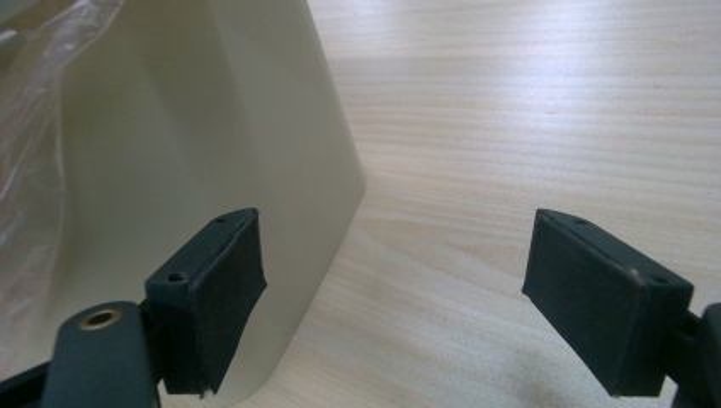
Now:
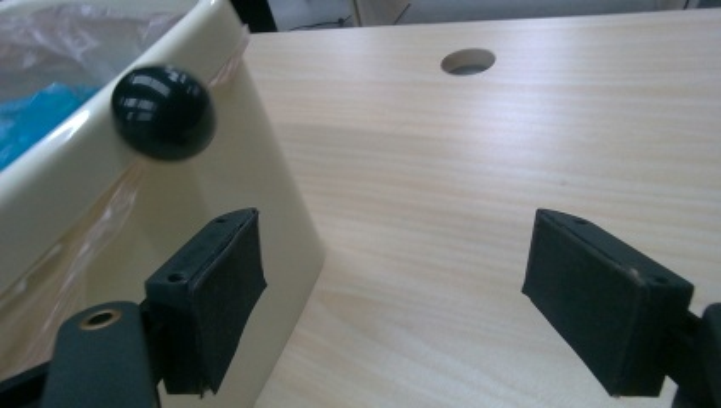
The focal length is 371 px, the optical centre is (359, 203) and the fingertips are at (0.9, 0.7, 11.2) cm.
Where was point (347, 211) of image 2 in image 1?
[391, 137]
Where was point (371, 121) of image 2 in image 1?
[411, 48]
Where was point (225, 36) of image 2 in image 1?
out of view
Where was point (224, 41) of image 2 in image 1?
out of view
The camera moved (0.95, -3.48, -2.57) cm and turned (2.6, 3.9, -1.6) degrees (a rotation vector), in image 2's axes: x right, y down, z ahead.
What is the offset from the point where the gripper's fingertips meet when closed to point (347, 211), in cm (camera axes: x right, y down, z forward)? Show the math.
Match in image 1: (391, 137)
Lens distortion: small
Without the rotation = (391, 137) rotated by (-2.6, -3.9, 1.6) degrees = (367, 155)
Disparity in y = 155 - 211 = -56 px
Pixels from centre = 155 - 203 = -48 px
Depth = (focal length * move down - pixels from centre * move ahead) / disparity = (371 * (-3.48) - (-48) * (-2.57)) / (-56) = (-1291.08 - 123.36) / (-56) = -1414.44 / (-56) = 25.3 cm
Right of the camera = (x - centre x) * depth / focal length = (347 - 359) * 25.3 / 371 = -0.8 cm
Down from the camera = (y - centre y) * depth / focal length = (211 - 203) * 25.3 / 371 = 0.5 cm
From the fingertips = (right, down, depth) - fingertips = (-0.8, 0.5, 25.3) - (0.9, 0.7, 11.2) = (-1.7, -0.2, 14.1) cm
Between the fingers? no
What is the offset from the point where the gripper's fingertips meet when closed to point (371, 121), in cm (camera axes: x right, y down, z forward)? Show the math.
Match in image 1: (411, 48)
Lens distortion: small
Without the rotation = (411, 48) rotated by (-2.6, -3.9, 1.6) degrees = (389, 70)
Disparity in y = 70 - 121 = -51 px
Pixels from centre = 70 - 203 = -133 px
Depth = (focal length * move down - pixels from centre * move ahead) / disparity = (371 * (-3.48) - (-133) * (-2.57)) / (-51) = (-1291.08 - 341.81) / (-51) = -1632.89 / (-51) = 32.0 cm
Right of the camera = (x - centre x) * depth / focal length = (371 - 359) * 32.0 / 371 = 1.0 cm
Down from the camera = (y - centre y) * depth / focal length = (121 - 203) * 32.0 / 371 = -7.1 cm
From the fingertips = (right, down, depth) - fingertips = (1.0, -7.1, 32.0) - (0.9, 0.7, 11.2) = (0.1, -7.8, 20.8) cm
Between the fingers? no
